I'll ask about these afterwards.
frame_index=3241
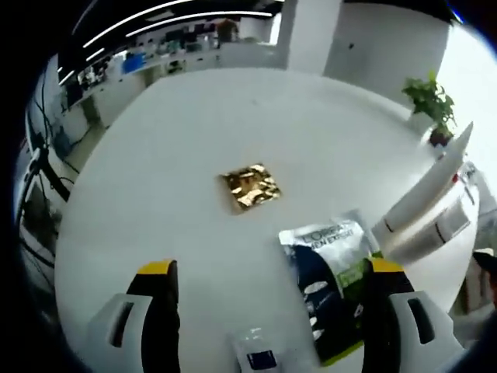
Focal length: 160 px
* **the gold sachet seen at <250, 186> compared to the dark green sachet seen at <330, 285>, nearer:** The dark green sachet.
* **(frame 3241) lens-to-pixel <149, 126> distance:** 282 millimetres.
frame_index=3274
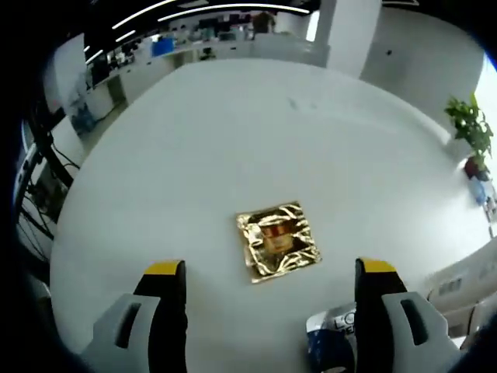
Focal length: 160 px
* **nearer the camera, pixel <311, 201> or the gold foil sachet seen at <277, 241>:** The gold foil sachet seen at <277, 241>.
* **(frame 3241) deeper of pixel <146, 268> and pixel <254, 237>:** Pixel <254, 237>.
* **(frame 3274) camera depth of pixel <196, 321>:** 91 millimetres.
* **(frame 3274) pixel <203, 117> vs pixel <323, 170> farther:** Pixel <203, 117>.
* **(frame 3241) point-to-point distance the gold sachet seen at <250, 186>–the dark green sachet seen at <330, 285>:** 145 millimetres.
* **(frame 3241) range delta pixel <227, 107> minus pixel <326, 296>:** 213 millimetres.
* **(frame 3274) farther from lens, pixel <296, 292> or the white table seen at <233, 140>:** The white table seen at <233, 140>.
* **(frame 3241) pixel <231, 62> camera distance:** 771 millimetres.
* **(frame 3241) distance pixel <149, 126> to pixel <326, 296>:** 430 millimetres.
